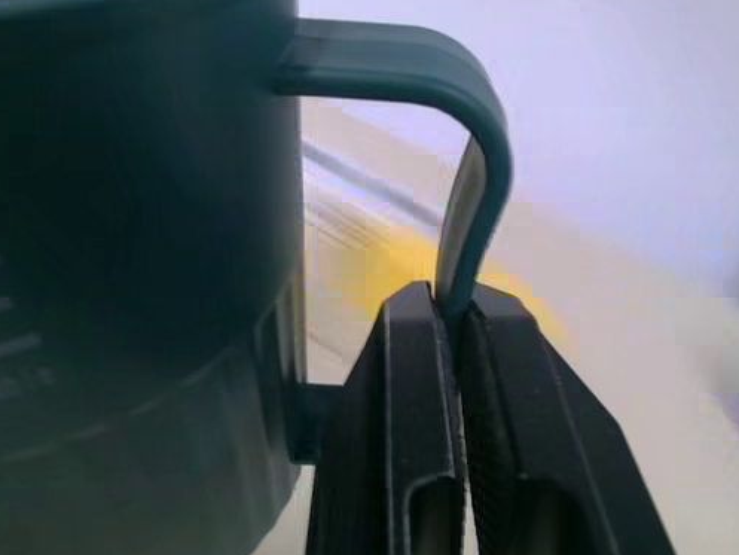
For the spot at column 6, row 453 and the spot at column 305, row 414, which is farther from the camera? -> the spot at column 305, row 414
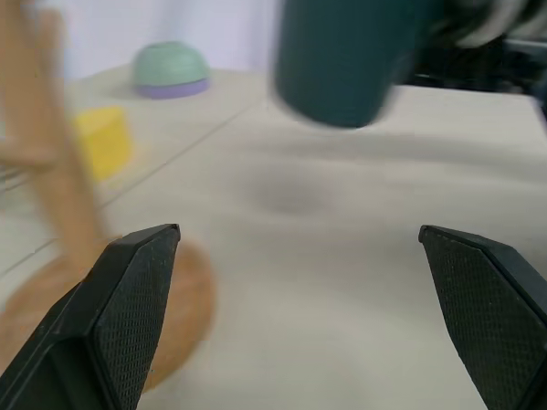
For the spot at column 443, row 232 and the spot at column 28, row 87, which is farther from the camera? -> the spot at column 28, row 87
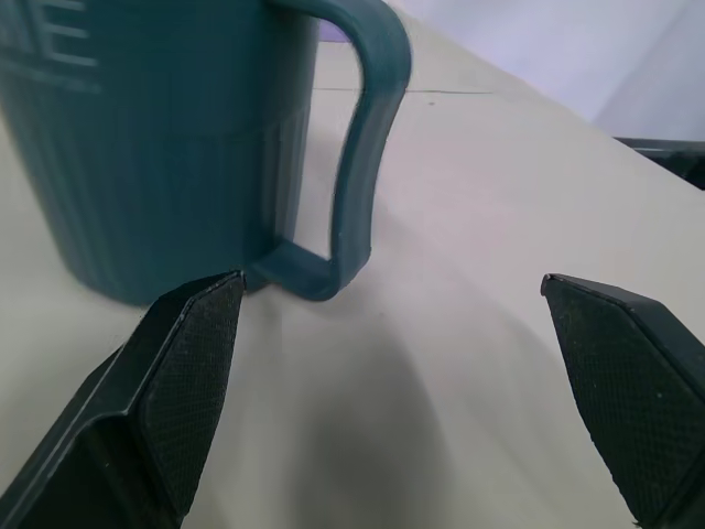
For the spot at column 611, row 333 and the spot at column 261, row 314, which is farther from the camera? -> the spot at column 261, row 314
